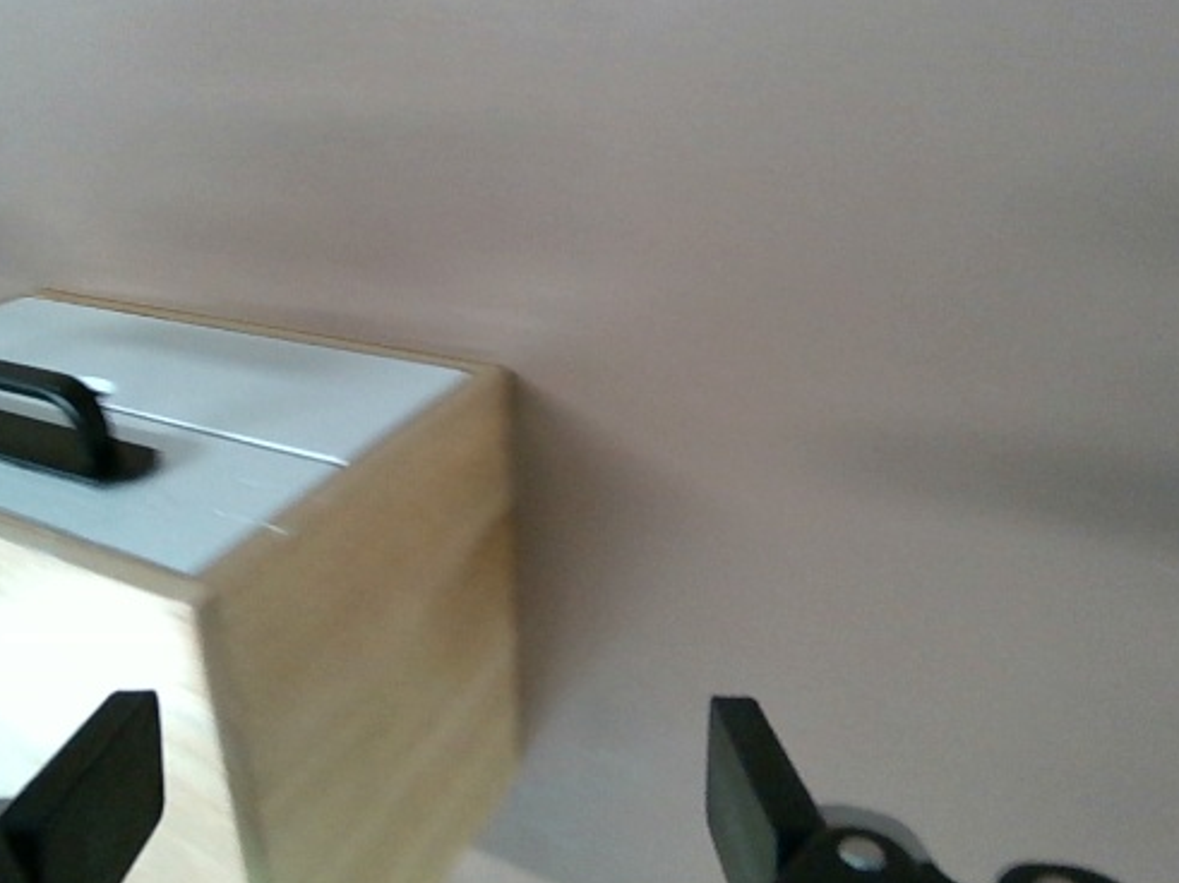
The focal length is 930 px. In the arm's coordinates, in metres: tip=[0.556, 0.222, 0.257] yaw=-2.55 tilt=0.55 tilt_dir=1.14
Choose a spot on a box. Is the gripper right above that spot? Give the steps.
Box: at (303, 572)
Going straight down, the gripper lands at: (763, 308)
Error right in the picture ~ -0.120 m
Error up in the picture ~ -0.067 m
Picture right, in the arm's axes = (cos(yaw), sin(yaw)) = (cos(-2.55), sin(-2.55)) = (-0.830, -0.558)
Picture up, in the arm's axes = (-sin(yaw), cos(yaw)) = (0.558, -0.830)
Move = error right * picture right + error up * picture up = -0.120 * (-0.830, -0.558) + (-0.067) * (0.558, -0.830) = (0.062, 0.123) m
Goal = tip + move = (0.556, 0.222) + (0.062, 0.123) = (0.618, 0.345) m
Length of the move = sqrt(0.062**2 + 0.123**2) = 0.138 m
Lined up (within 0.02 m)? 0.138 >= 0.02, so no
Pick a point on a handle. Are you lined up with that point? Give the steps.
Handle: at (85, 452)
Going straight down, the gripper lands at: (763, 308)
Error right in the picture ~ -0.214 m
Error up in the picture ~ -0.038 m
Picture right, in the arm's axes = (cos(yaw), sin(yaw)) = (cos(-2.55), sin(-2.55)) = (-0.830, -0.558)
Picture up, in the arm's axes = (-sin(yaw), cos(yaw)) = (0.558, -0.830)
Move = error right * picture right + error up * picture up = -0.214 * (-0.830, -0.558) + (-0.038) * (0.558, -0.830) = (0.156, 0.151) m
Goal = tip + move = (0.556, 0.222) + (0.156, 0.151) = (0.712, 0.373) m
Length of the move = sqrt(0.156**2 + 0.151**2) = 0.217 m
Lined up (within 0.02 m)? 0.217 >= 0.02, so no
